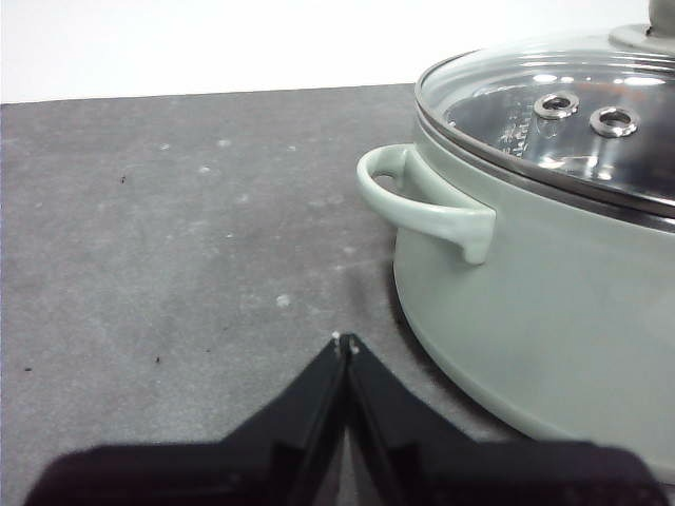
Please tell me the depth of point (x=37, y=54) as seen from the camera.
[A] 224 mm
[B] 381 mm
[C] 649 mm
[C] 649 mm
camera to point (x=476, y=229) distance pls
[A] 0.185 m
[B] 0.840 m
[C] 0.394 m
[A] 0.185 m
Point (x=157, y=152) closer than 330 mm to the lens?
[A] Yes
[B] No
[B] No
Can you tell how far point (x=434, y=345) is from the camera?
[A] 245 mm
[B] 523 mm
[A] 245 mm
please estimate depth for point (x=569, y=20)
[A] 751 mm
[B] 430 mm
[A] 751 mm
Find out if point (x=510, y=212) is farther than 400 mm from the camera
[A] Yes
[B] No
[B] No
